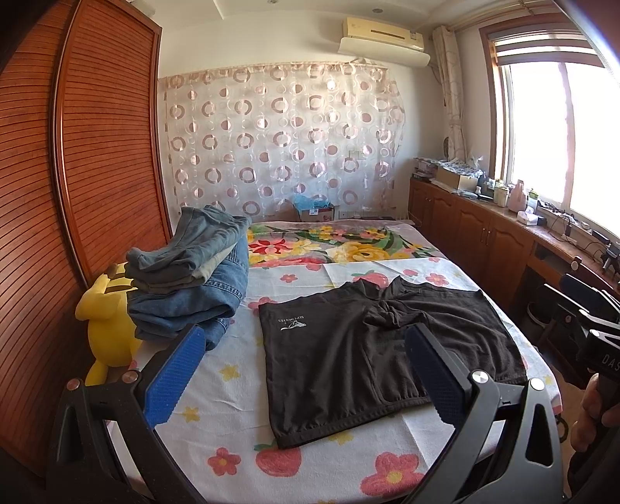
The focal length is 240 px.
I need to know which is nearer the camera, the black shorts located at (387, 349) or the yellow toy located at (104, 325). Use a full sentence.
Weighing the black shorts located at (387, 349) against the yellow toy located at (104, 325) for camera distance, the nearer is the black shorts.
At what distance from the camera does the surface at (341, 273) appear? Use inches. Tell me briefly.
The surface at (341, 273) is at a depth of 20.0 inches.
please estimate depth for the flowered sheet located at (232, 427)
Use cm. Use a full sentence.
The z-distance from the camera to the flowered sheet located at (232, 427) is 21.4 centimetres.
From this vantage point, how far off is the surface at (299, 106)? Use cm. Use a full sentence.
Looking through the camera, the surface at (299, 106) is about 172.3 centimetres away.
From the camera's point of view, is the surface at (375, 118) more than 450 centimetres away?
nope
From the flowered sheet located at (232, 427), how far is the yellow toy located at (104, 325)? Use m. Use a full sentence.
The estimated distance from the yellow toy located at (104, 325) to the flowered sheet located at (232, 427) is 0.437 metres.
